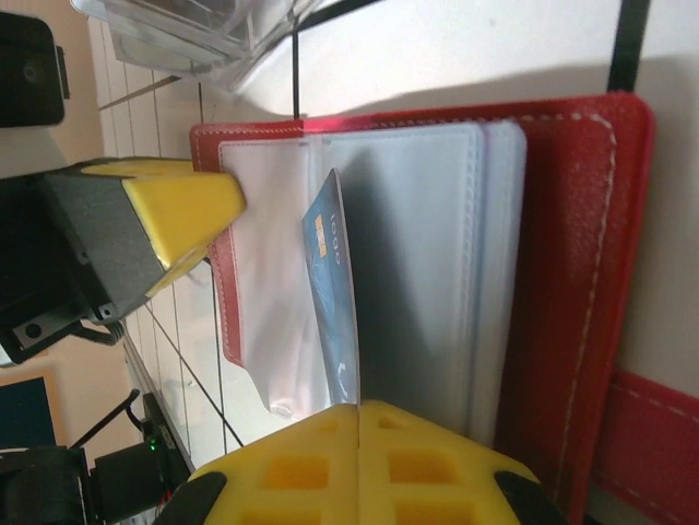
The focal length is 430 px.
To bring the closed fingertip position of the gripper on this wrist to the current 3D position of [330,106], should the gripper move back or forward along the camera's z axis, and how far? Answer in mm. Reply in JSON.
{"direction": "forward", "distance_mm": 32}

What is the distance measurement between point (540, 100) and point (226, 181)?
0.392 ft

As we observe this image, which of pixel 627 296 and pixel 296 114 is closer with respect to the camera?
pixel 627 296

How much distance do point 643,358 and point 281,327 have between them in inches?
4.41

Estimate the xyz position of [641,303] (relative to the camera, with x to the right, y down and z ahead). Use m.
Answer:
(0.045, 0.006, 0.065)

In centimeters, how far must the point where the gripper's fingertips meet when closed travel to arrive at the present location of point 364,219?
4.6

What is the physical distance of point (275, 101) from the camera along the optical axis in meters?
0.15

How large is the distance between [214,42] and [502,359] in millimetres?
146

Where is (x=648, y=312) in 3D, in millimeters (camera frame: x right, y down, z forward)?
(45, 7, 65)

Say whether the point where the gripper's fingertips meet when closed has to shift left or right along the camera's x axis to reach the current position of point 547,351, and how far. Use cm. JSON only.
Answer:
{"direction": "right", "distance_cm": 3.5}

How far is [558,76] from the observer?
0.07 m

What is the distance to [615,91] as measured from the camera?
0.210 feet

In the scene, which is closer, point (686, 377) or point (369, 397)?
point (686, 377)

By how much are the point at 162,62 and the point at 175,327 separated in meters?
0.23

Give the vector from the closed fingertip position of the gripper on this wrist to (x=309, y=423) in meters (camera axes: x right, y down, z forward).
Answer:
(-0.009, -0.006, -0.014)

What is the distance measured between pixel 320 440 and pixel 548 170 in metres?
0.06

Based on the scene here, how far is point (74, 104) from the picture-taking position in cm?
55.5

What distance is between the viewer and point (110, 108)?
1.483 ft

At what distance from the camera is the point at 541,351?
0.08 meters

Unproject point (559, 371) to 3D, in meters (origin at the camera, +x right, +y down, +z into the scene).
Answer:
(0.038, 0.019, 0.078)

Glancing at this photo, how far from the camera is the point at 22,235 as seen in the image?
16.3 cm

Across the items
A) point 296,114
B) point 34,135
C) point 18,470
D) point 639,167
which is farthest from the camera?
point 18,470

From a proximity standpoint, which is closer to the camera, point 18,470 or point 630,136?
point 630,136

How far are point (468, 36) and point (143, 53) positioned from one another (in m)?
0.12

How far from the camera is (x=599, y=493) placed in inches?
3.04

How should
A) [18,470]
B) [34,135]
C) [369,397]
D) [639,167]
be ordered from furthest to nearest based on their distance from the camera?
[18,470], [34,135], [369,397], [639,167]

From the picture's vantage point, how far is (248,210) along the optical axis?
165mm
